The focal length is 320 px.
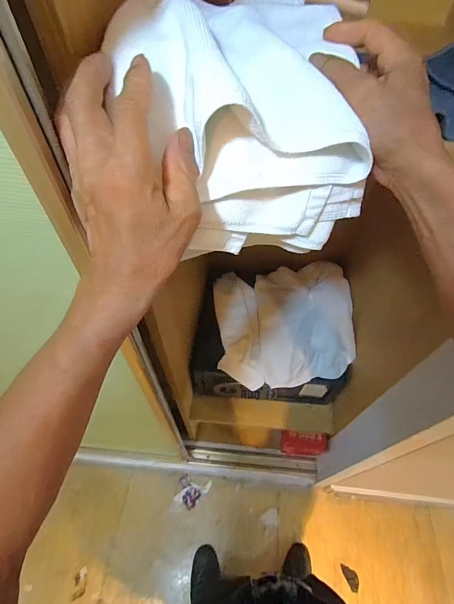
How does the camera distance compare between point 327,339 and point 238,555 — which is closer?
point 327,339

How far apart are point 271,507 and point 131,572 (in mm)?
479

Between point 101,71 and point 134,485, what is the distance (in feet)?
4.283

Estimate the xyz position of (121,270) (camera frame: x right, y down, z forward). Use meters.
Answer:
(-0.065, -0.021, 0.201)

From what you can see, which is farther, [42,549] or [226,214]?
[42,549]

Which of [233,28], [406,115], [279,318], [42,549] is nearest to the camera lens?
[406,115]

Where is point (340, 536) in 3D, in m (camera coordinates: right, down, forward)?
(0.390, 0.788, 1.131)

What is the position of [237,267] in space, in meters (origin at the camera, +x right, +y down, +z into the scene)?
(0.036, -0.122, 1.043)

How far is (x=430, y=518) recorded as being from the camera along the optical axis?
113.3cm

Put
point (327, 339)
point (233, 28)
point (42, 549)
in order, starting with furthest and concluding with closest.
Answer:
1. point (42, 549)
2. point (327, 339)
3. point (233, 28)

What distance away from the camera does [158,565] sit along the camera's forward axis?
1095 millimetres

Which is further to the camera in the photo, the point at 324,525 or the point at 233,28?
the point at 324,525

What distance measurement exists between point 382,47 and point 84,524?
1402 millimetres

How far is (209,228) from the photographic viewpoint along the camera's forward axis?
10.06 inches

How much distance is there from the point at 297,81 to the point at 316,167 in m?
0.061

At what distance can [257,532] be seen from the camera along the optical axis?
1132 mm

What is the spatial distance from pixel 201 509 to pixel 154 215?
124.2 centimetres

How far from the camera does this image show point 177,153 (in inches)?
7.95

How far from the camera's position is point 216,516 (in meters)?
1.149

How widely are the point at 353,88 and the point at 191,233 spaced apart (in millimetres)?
153

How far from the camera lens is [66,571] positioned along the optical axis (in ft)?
3.478

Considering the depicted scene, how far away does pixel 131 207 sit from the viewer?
18.3cm

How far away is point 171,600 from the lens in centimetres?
104.4
